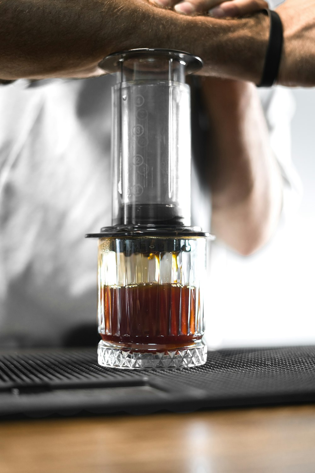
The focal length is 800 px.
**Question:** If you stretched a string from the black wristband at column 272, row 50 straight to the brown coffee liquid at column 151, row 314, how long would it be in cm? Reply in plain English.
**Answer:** It's about 25.9cm.

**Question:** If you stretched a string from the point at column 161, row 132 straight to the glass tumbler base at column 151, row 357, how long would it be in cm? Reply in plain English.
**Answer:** It's about 17.0cm.

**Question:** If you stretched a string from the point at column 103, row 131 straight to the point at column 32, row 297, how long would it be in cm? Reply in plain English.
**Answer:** It's about 20.6cm.

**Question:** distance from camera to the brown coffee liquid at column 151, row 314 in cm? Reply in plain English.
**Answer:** 60.2cm from the camera.

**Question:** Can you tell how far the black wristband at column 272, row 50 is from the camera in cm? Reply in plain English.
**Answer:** I'd say 69.2cm.

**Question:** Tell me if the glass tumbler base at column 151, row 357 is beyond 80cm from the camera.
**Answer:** no

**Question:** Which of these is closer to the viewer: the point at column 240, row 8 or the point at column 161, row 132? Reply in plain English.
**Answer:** The point at column 161, row 132.

